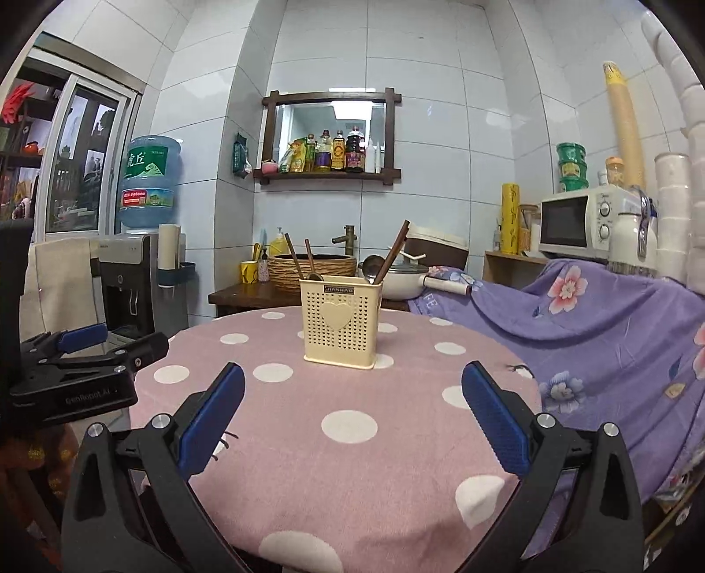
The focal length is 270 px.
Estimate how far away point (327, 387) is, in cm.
40.3
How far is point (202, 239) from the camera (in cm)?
102.5
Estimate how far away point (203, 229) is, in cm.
101.8
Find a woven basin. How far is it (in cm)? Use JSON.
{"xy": [339, 265], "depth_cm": 103.1}
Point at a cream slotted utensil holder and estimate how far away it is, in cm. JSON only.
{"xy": [339, 307], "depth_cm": 46.0}
